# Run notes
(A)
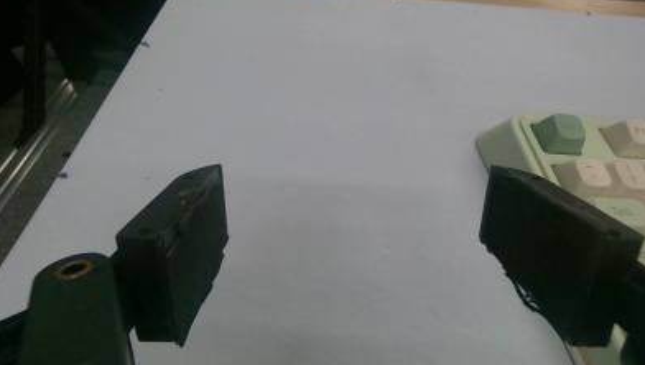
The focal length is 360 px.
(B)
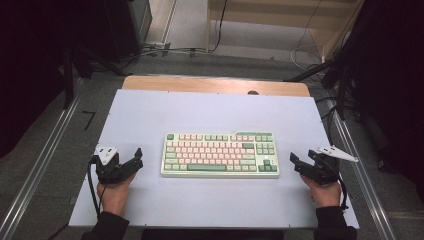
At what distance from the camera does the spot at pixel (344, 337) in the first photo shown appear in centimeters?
~13.3 centimetres
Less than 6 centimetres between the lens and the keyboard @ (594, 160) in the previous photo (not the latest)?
No
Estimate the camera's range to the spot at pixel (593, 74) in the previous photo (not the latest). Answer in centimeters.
~28.3 centimetres
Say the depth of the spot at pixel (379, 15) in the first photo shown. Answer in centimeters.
~31.3 centimetres
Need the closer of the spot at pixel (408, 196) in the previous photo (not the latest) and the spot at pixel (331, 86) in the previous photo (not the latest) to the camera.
The spot at pixel (408, 196) in the previous photo (not the latest)
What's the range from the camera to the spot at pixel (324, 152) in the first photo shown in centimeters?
~19.7 centimetres
